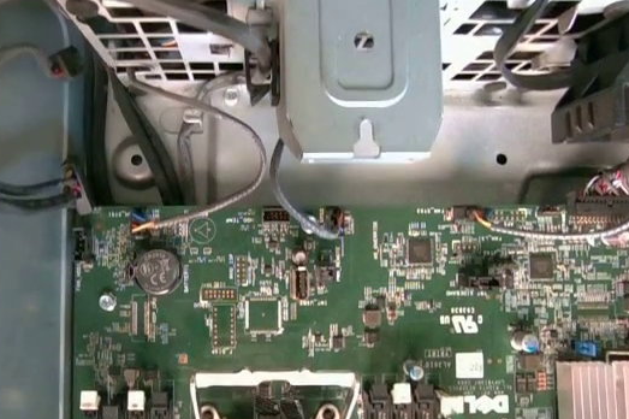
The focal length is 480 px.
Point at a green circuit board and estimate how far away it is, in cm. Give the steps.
Position in the image: (439, 295)
Opposite edges: (72, 345), (603, 356)
Apparent span = sqrt((603 - 72)^2 + (356 - 345)^2) = 531 px
Physical span ≈ 24.9 cm
Depth = focal length * physical span / apparent span = 480 * 24.9 / 531 = 22.5 cm
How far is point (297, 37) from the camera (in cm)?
14.5
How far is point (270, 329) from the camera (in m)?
0.222
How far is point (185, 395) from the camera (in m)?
0.220
